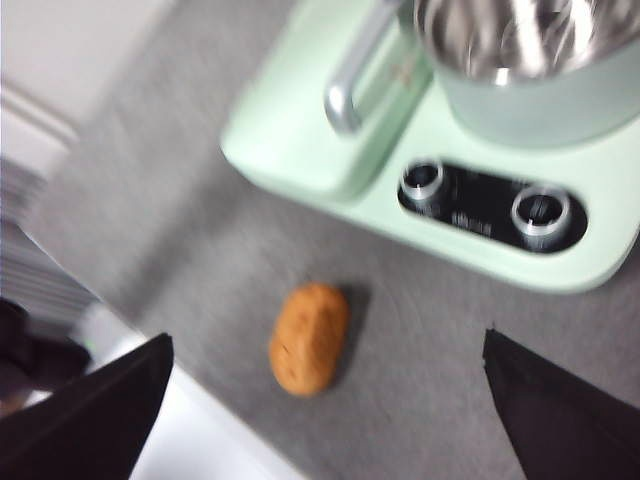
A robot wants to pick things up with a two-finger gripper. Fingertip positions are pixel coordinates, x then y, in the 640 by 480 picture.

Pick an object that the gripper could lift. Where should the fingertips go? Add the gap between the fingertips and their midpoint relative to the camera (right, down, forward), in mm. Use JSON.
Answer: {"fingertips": [[409, 151], [446, 230]], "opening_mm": 80, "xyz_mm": [75, -38, 344]}

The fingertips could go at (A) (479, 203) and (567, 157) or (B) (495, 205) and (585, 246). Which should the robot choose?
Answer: B

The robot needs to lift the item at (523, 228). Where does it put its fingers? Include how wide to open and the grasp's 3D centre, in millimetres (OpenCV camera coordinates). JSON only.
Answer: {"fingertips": [[500, 230], [592, 209]], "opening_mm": 55, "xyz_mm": [140, -12, 293]}

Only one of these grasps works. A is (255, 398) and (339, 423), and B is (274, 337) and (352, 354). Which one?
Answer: B

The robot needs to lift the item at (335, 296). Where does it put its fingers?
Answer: [[284, 299], [367, 324]]

